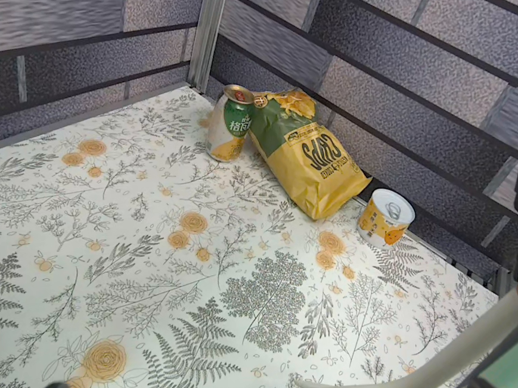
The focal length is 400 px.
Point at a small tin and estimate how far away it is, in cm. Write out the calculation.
Pixel: (387, 217)
Endpoints: (369, 242), (400, 195)
Apparent size = √((400 − 369)² + (242 − 195)²) = 56 px
Physical size ≈ 8.9 cm
Distance = focal length × physical size / apparent size = 400 × 8.9 / 56 = 63.6 cm
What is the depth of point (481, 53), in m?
0.641
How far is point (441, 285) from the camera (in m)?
0.647
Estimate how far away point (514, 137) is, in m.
0.657
